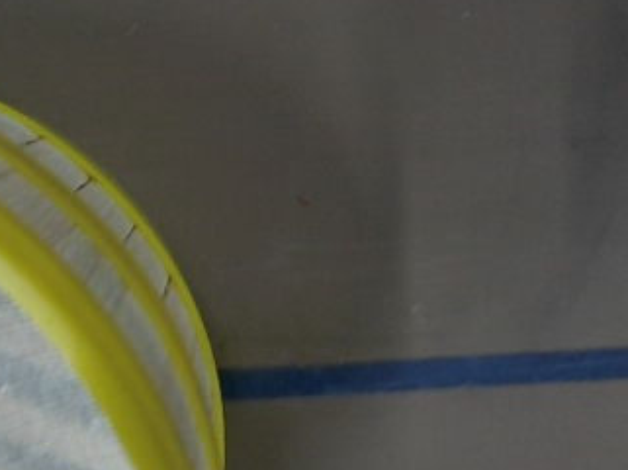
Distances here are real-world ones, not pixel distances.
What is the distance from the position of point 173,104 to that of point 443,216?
88 millimetres

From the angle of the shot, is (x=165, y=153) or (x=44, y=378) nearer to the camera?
(x=44, y=378)

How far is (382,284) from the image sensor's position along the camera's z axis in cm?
28.1

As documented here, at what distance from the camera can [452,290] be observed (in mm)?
284

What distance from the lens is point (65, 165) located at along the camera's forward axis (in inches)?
9.49

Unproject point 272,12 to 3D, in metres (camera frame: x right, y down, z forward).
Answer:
(-0.012, -0.065, 0.266)

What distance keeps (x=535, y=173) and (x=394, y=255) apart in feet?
0.160

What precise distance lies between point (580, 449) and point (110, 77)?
0.185 meters

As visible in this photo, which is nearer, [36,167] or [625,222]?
[36,167]

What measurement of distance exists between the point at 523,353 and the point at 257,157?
0.102 metres

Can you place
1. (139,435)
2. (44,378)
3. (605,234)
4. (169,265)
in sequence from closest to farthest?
(139,435)
(44,378)
(169,265)
(605,234)

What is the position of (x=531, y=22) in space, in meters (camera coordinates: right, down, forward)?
(0.064, -0.063, 0.274)

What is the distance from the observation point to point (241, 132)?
27.1 centimetres

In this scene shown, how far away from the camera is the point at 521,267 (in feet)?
0.934

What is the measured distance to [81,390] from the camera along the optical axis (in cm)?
18.8

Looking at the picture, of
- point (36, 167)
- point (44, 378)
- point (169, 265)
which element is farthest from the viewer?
point (169, 265)

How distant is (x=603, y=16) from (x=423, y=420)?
133mm

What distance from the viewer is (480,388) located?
0.949 feet

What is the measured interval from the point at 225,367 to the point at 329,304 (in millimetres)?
37

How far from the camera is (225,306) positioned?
278 millimetres

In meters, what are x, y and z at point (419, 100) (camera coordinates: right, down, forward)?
(0.031, -0.040, 0.274)

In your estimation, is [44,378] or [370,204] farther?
[370,204]

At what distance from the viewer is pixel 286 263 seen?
27.8 centimetres
